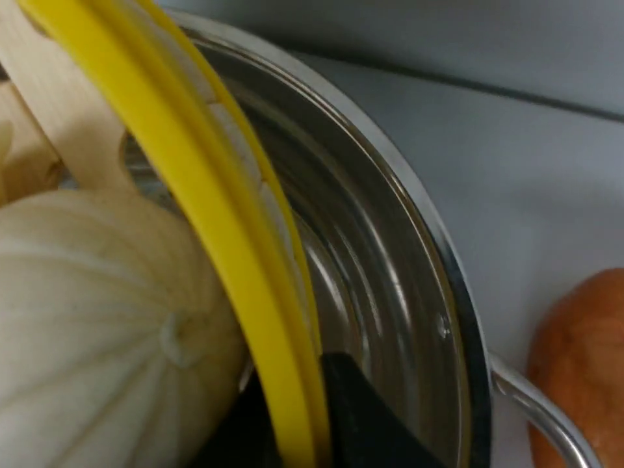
Q: Which is farther from the spot the photo was taken from, the surface at (619, 125) or the surface at (329, 359)?
A: surface at (619, 125)
Q: Now find how far the surface at (350, 392) is from the surface at (589, 272). (Unit: mm) Leave out the unit.
A: 176
Q: Taking depth into account, what's the distance between the surface at (329, 359) and the surface at (571, 143)? (Unit: mm) Leave out the unit.
A: 179
